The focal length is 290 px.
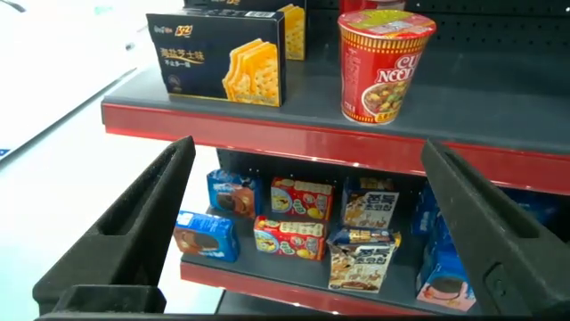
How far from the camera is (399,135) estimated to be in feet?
1.110

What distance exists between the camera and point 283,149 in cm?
37.6

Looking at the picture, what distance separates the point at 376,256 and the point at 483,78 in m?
0.336

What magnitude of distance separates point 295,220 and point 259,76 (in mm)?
430

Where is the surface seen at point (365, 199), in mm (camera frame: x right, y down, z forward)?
(173, 69, 614)

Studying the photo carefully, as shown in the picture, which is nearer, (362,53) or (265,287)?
(362,53)

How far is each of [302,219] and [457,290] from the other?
13.43 inches

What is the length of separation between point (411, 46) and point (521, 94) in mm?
228

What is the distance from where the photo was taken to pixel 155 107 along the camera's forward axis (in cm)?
39.3

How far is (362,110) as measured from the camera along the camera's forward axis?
1.104 ft

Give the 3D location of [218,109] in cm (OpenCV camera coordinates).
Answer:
(-8.3, -7.4, 37.5)

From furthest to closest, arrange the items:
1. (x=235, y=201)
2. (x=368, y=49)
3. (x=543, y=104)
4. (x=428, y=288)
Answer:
(x=235, y=201) → (x=428, y=288) → (x=543, y=104) → (x=368, y=49)

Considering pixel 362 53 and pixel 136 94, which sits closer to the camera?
pixel 362 53

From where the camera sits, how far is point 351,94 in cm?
33.4

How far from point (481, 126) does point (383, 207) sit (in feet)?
1.031

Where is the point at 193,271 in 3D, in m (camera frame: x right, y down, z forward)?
(-0.198, 0.231, 0.644)

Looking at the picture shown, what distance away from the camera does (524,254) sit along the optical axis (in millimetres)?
73

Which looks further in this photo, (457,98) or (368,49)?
(457,98)

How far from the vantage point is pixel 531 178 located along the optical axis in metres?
0.322

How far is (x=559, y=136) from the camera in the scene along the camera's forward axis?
323mm

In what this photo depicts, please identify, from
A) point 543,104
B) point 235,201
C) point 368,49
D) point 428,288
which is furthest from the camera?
point 235,201

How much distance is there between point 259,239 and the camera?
0.627 metres

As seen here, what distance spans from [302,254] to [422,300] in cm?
25.5
